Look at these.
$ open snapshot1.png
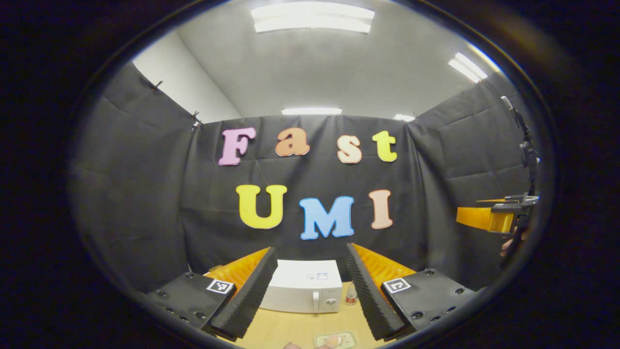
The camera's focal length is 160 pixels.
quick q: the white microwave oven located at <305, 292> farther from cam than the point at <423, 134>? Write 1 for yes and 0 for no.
0
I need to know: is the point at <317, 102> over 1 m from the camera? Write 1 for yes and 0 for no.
1
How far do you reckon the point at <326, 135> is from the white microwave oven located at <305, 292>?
1.146 m
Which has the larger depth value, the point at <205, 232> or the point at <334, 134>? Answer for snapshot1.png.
The point at <334, 134>
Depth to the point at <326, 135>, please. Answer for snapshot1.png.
1.167 m
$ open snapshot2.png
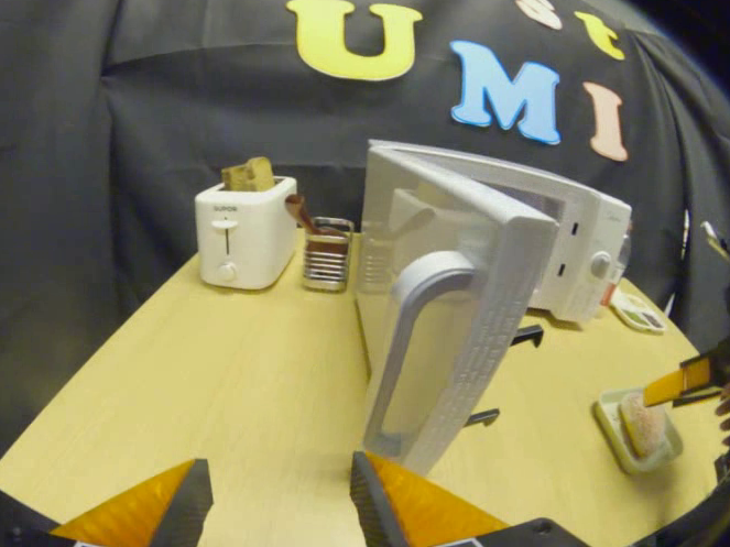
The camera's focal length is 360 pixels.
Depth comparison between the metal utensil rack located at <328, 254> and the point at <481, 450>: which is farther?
The metal utensil rack located at <328, 254>
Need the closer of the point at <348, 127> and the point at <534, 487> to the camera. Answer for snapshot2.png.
The point at <534, 487>
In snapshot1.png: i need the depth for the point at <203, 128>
1.138 m
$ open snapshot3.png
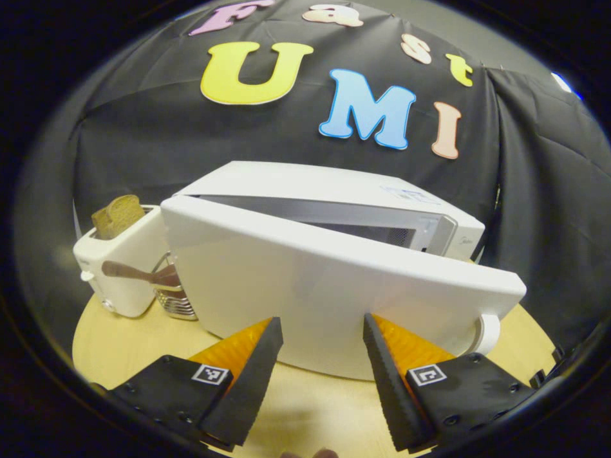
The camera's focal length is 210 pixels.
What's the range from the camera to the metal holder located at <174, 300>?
0.278 m
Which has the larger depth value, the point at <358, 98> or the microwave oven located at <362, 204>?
The point at <358, 98>
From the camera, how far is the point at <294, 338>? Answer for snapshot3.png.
0.194 m
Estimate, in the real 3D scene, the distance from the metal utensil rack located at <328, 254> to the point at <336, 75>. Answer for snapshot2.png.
0.586 m
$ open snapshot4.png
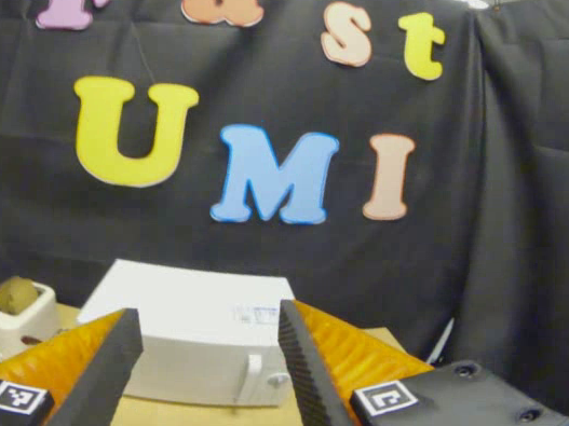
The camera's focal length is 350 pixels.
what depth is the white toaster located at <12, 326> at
0.519 m
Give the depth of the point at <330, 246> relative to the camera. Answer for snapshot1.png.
0.934 m
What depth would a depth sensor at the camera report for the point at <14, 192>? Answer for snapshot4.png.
0.770 m
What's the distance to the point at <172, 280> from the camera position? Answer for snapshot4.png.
0.750 m
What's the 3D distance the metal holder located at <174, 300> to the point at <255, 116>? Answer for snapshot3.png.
0.601 m
